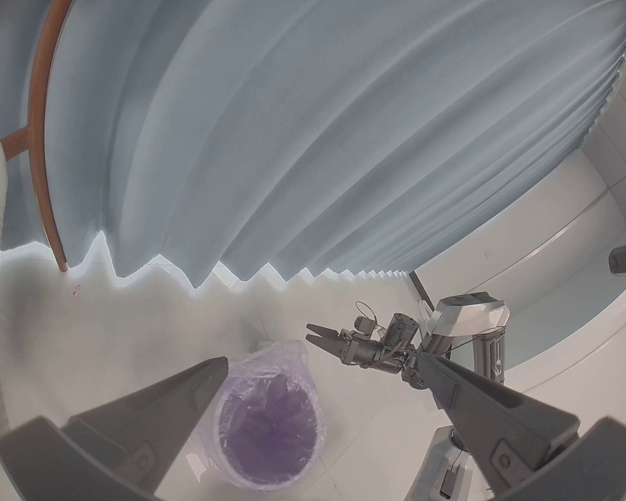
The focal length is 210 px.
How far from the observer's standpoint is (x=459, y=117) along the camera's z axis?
1.362 ft

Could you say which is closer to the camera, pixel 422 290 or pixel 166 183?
pixel 166 183

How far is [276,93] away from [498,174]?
3.838ft

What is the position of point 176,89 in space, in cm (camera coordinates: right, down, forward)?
(-16.4, -19.4, 18.2)

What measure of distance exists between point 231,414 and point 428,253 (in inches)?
81.62

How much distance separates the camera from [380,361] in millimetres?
342

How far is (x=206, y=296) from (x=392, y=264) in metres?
1.40

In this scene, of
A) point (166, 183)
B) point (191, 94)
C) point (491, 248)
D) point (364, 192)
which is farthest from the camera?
point (491, 248)

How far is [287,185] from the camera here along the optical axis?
472 millimetres

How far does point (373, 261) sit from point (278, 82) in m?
1.19

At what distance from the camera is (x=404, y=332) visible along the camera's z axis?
1.124 ft

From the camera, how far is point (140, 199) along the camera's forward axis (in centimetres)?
29.2

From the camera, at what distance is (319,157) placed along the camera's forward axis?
0.42m

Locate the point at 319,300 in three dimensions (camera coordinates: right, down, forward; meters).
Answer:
(0.031, 0.238, 0.957)

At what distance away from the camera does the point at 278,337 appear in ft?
2.27

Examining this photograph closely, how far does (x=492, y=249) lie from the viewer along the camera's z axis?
1.78m

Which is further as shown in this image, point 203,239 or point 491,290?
point 491,290

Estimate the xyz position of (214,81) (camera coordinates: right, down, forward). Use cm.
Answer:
(-13.6, -23.2, 21.9)

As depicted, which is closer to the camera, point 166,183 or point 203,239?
point 166,183

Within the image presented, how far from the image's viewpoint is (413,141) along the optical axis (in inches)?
19.16

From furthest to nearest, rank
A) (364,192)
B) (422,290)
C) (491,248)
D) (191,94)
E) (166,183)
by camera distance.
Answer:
(422,290), (491,248), (364,192), (166,183), (191,94)

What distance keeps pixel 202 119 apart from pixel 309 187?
261mm

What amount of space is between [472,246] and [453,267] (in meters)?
0.33
